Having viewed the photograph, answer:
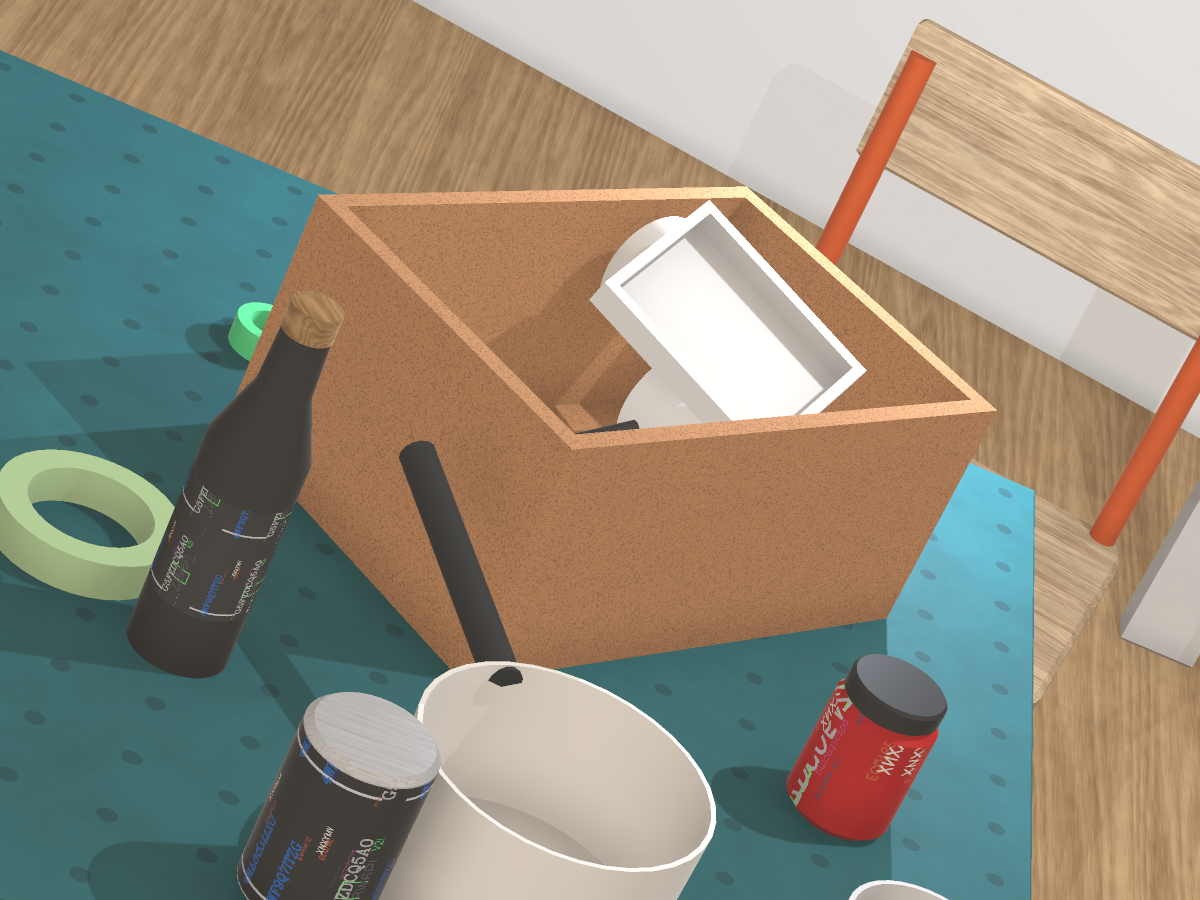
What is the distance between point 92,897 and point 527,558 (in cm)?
37.2

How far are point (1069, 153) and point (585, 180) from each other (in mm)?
1590

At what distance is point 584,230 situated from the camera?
228.0cm

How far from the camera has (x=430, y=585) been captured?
2.07 m

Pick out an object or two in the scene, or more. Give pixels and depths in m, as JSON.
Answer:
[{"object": "jar", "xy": [867, 748], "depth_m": 2.036}, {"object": "can", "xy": [340, 802], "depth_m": 1.751}]

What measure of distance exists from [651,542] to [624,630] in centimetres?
7.1

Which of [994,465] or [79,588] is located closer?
[79,588]

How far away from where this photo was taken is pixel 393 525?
2.09m

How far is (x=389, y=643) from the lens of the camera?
2.06 m

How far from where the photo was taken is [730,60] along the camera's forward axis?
508.8cm

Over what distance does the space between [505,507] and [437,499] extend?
0.05 meters

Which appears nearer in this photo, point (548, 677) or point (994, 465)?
point (548, 677)

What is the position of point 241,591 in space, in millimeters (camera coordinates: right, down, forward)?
(-197, 78, 1926)

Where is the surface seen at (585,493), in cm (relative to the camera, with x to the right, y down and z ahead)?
(-0.8, 2.5, 201.1)

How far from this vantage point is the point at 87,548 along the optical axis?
1.97m

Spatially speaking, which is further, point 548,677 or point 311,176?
point 311,176

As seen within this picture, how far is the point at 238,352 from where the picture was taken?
227.4 centimetres

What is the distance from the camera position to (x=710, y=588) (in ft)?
7.08
